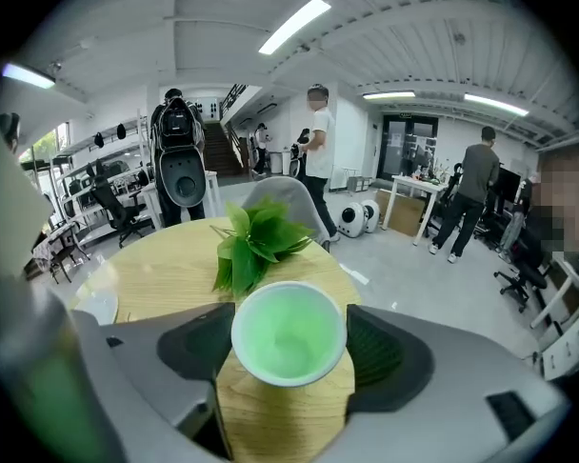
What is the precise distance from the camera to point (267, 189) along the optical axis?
65.6 centimetres

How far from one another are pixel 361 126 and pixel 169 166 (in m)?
4.655

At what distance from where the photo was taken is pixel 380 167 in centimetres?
462.5

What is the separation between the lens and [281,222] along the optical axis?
199 mm

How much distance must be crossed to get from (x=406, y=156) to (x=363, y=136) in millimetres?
1776

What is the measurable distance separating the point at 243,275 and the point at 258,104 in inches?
237.28

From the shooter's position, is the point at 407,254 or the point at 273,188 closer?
the point at 273,188

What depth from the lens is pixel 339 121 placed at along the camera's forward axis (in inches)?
114.86

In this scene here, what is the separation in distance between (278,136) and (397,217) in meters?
4.747

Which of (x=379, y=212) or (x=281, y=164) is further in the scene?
(x=281, y=164)

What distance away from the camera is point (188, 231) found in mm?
355

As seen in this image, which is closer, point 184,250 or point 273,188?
point 184,250

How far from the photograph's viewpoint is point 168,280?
0.201 m

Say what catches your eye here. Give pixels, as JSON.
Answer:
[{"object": "cup", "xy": [289, 335]}]

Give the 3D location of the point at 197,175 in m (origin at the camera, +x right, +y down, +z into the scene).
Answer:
(-0.716, -0.438, 0.975)

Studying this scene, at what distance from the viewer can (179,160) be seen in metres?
0.880

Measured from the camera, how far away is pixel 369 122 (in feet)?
11.438

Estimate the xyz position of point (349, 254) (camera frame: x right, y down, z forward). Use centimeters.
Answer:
(63.7, 24.5, 143.4)
